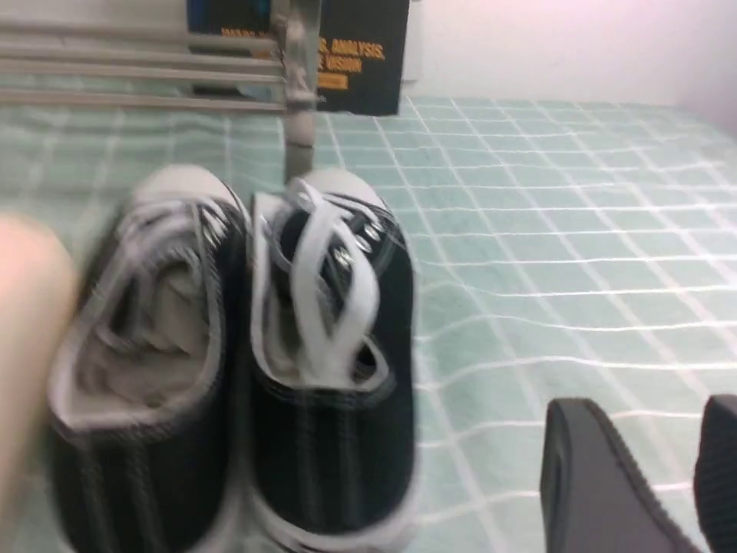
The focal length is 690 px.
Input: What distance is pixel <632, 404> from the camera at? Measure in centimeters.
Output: 35.1 cm
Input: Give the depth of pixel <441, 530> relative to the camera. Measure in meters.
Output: 0.297 m
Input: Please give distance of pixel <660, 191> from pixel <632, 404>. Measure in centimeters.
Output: 27.6 cm
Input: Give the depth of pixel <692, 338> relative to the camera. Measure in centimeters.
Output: 39.6 cm
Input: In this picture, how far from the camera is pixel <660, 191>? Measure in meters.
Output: 0.570 m
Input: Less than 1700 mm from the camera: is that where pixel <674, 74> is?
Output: yes
